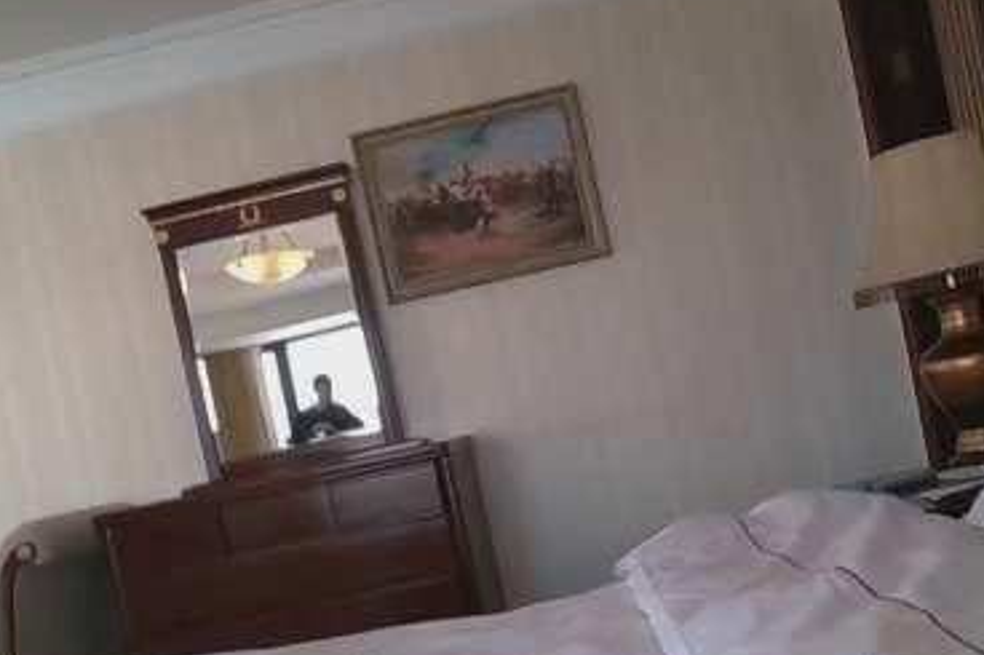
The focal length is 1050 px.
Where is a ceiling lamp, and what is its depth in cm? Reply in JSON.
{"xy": [266, 263], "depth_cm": 363.6}
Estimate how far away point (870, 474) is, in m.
3.60
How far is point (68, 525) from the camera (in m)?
3.20
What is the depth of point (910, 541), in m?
1.16
